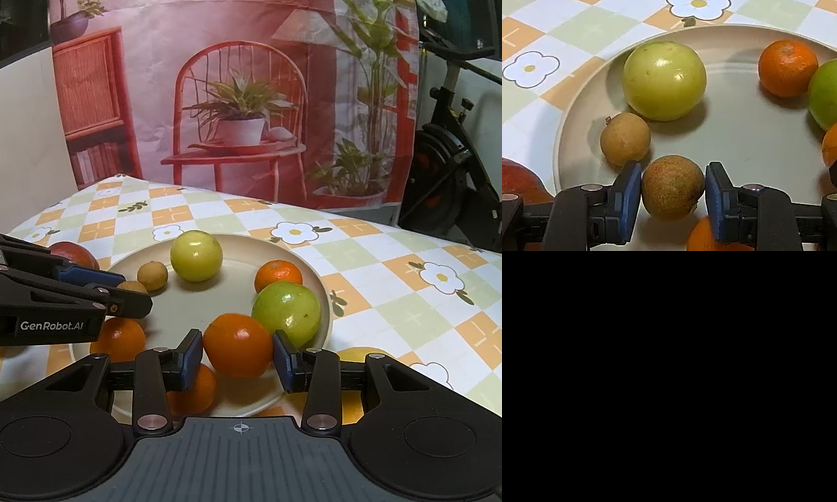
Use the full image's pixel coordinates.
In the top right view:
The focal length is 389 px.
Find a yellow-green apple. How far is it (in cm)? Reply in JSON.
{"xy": [666, 80], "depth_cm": 20.9}
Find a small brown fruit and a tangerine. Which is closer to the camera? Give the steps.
Small brown fruit: pixel (672, 188), depth ~ 14.8 cm
Tangerine: pixel (788, 67), depth ~ 22.7 cm
Compare the depths: 14.8 < 22.7
Closer: small brown fruit
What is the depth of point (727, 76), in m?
0.26
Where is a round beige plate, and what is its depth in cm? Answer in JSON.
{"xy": [585, 123], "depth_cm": 20.9}
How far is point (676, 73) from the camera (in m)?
0.21
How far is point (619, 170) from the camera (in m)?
0.20
